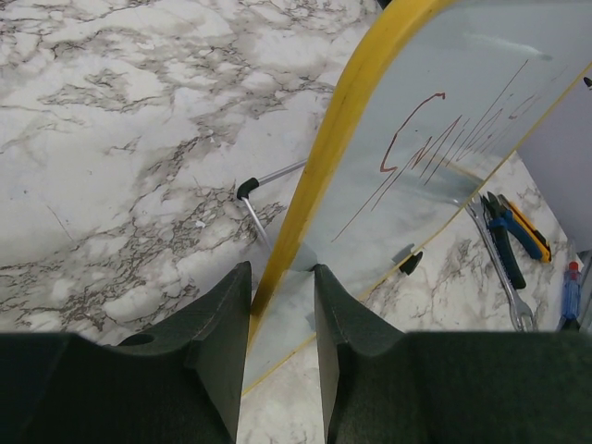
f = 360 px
Measured in 3D, the distance from the spot at pixel (x=509, y=277) to the spot at pixel (x=159, y=286) is 48.9 cm.
The range from the camera to the spot at pixel (x=249, y=314) is 13.9 cm.
In camera coordinates, the spot at pixel (x=324, y=241) has a depth of 14.1 cm.
Straight-line distance, the spot at pixel (x=249, y=314) to the spot at pixel (x=324, y=241): 4.0 cm.
